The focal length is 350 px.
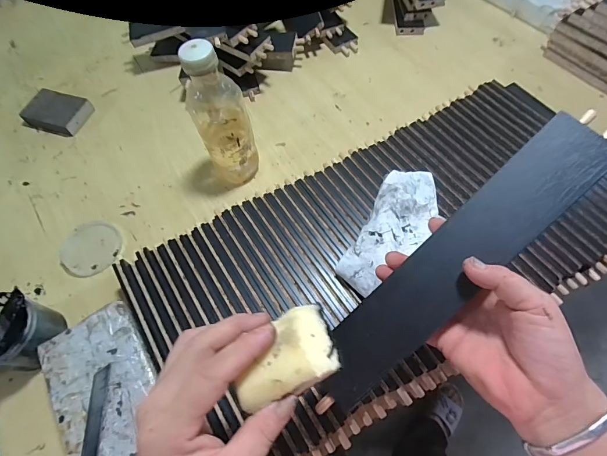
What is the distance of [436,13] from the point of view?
727mm

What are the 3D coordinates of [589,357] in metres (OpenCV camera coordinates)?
(1.023, 0.464, 1.250)

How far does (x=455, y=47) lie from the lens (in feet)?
2.272

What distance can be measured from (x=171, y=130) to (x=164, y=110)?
0.052 metres

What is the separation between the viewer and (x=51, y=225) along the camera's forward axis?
537 millimetres

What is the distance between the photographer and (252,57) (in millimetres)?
586

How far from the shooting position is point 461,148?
1.660 feet

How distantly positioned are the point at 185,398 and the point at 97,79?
2.312 ft

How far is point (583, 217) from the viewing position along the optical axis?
446 mm

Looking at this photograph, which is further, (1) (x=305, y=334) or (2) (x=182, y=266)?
(2) (x=182, y=266)

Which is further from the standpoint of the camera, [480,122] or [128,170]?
[128,170]

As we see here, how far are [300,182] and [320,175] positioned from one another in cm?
3.0

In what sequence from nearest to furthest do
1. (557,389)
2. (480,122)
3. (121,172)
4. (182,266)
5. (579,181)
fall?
(557,389)
(579,181)
(182,266)
(480,122)
(121,172)

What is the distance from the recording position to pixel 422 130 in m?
0.521

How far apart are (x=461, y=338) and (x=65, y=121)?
678 millimetres

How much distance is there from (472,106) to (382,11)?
1.158ft

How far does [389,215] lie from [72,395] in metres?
0.391

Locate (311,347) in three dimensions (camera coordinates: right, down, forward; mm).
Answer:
(5, 77, 224)

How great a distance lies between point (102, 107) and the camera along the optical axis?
64.5 centimetres

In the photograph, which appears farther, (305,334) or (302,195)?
(302,195)

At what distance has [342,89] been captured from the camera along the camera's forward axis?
0.650 metres

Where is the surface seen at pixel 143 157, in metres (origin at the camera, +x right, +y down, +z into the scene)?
(-0.271, -0.120, 0.592)

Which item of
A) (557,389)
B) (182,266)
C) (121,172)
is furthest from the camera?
(121,172)
